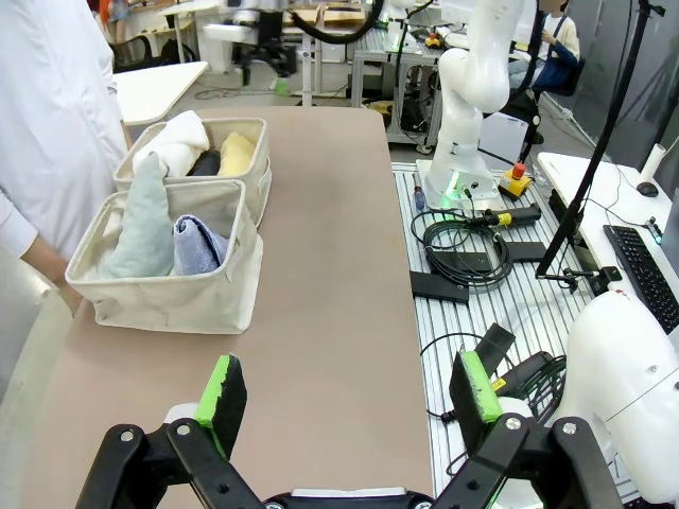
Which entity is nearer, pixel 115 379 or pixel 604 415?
pixel 604 415

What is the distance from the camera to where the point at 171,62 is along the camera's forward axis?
338.4 centimetres

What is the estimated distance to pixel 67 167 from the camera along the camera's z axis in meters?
0.623

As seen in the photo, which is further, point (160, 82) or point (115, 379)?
point (160, 82)

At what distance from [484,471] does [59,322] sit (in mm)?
2011

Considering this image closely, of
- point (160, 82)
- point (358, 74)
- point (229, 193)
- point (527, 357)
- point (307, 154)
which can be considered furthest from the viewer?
point (358, 74)

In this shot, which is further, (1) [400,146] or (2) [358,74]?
(1) [400,146]

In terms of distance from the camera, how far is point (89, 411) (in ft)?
1.512

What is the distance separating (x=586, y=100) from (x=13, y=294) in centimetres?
487.5

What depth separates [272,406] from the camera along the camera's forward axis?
0.498m

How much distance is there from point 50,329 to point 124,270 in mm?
1429

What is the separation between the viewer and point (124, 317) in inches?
21.70

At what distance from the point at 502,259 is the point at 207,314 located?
2.251 feet

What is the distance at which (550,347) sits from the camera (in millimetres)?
733

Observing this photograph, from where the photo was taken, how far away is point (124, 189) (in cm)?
63.2

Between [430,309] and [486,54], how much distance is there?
1.912 feet

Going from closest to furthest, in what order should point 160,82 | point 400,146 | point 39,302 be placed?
point 160,82 < point 39,302 < point 400,146

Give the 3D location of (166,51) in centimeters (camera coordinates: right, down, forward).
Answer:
(-180.5, -217.2, 334.3)

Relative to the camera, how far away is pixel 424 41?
89.19 inches

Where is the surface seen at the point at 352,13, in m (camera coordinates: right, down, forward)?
(0.091, -1.533, 2.064)

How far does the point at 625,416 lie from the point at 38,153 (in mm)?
967

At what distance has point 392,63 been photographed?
272.6 cm

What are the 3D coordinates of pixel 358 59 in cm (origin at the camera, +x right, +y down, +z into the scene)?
(12.0, -120.0, 211.1)
